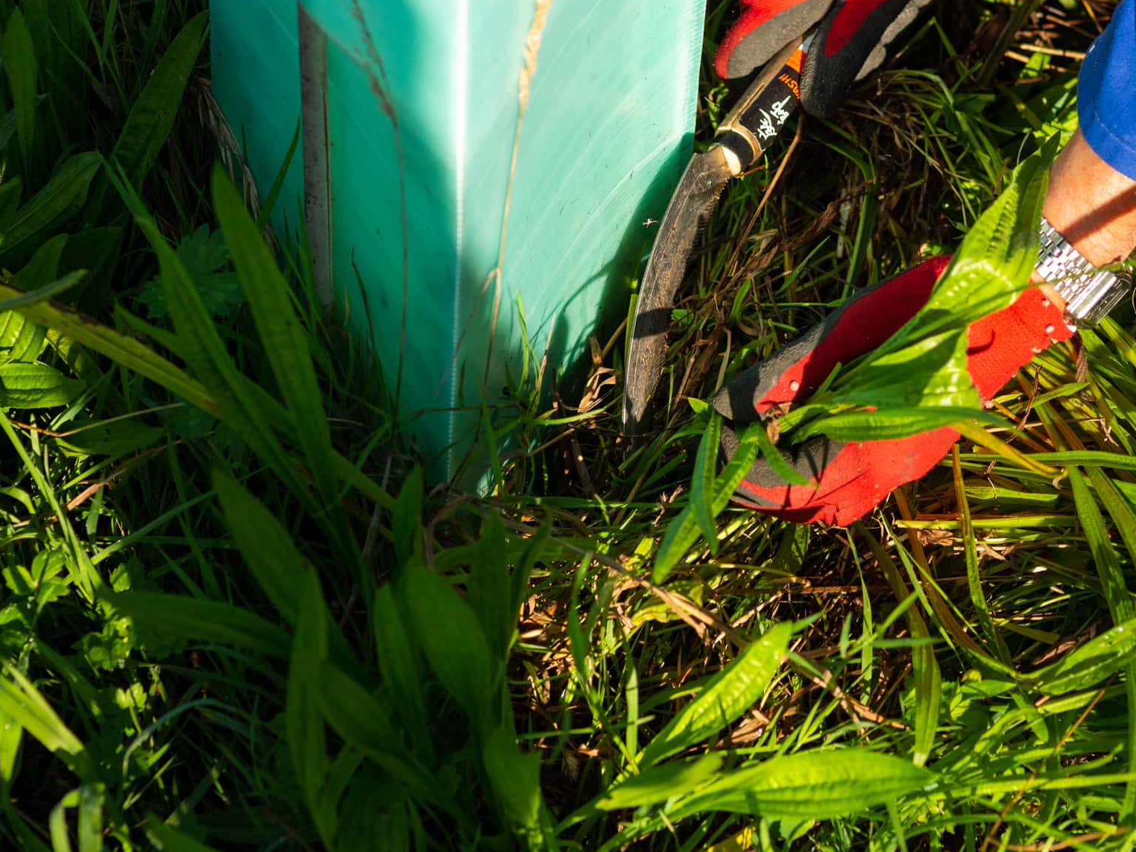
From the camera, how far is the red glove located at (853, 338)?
about 94.1 centimetres
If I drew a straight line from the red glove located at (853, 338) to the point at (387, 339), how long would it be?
about 25.4 centimetres
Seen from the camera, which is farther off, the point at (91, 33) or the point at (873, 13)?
the point at (873, 13)
